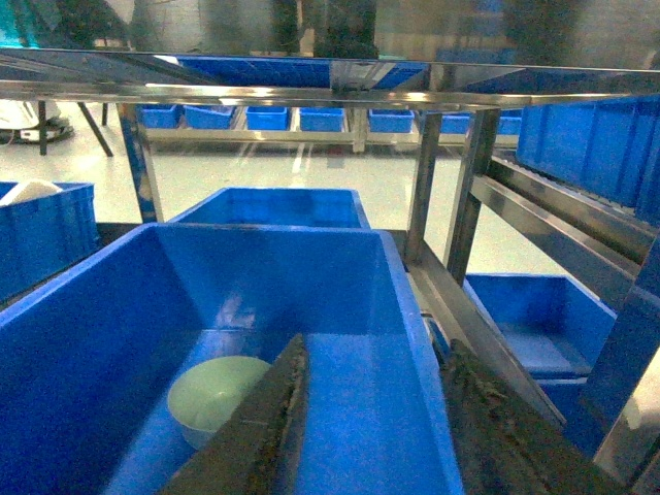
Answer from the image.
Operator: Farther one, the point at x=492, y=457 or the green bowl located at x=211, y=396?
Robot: green bowl located at x=211, y=396
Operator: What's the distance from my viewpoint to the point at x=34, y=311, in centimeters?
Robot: 36
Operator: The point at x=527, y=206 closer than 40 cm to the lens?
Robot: no
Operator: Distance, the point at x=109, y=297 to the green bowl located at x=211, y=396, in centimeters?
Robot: 16
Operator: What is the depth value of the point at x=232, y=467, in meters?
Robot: 0.06
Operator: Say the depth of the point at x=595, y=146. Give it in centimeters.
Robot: 73
